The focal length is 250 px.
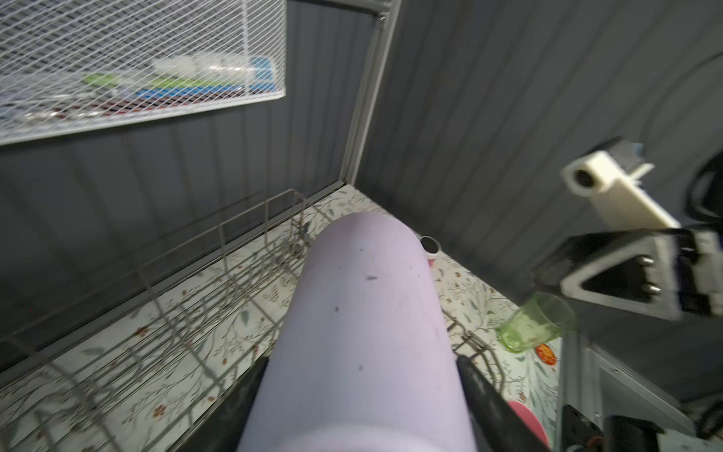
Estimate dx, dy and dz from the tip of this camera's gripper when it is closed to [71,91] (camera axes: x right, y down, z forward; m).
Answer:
(-0.228, -0.150, 0.105)

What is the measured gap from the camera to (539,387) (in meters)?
0.53

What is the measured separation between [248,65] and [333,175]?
21.04 inches

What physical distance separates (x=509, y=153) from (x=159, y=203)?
0.69 m

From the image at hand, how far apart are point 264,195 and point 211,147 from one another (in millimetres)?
185

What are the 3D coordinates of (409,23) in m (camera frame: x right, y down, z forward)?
(0.107, -0.429, 0.573)

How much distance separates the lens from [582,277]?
0.21 meters

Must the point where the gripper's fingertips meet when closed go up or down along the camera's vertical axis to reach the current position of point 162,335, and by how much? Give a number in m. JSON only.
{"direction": "down", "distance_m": 0.119}

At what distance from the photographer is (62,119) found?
0.628ft

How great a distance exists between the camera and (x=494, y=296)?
66.5 centimetres

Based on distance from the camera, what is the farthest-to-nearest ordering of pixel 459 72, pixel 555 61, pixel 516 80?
pixel 459 72
pixel 516 80
pixel 555 61

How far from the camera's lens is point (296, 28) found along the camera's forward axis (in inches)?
17.36

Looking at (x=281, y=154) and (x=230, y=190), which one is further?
(x=281, y=154)

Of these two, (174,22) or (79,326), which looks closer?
(174,22)

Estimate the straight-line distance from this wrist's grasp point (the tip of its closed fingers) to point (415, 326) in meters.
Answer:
0.03

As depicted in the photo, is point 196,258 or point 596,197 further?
point 196,258

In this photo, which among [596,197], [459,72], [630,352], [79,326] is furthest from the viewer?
[630,352]

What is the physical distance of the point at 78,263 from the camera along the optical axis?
365 millimetres

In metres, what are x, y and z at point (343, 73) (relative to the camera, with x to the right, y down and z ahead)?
(-0.044, -0.336, 0.597)

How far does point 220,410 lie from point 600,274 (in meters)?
0.29

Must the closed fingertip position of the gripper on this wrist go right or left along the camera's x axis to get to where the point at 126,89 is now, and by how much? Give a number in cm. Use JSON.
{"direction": "left", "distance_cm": 20.8}

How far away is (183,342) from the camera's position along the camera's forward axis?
420mm

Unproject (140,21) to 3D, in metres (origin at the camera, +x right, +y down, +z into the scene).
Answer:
(-0.178, -0.154, 0.203)

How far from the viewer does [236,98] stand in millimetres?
288

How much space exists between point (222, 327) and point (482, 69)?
69.5 cm

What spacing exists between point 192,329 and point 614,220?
23.45 inches

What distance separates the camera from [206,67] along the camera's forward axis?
26.6 cm
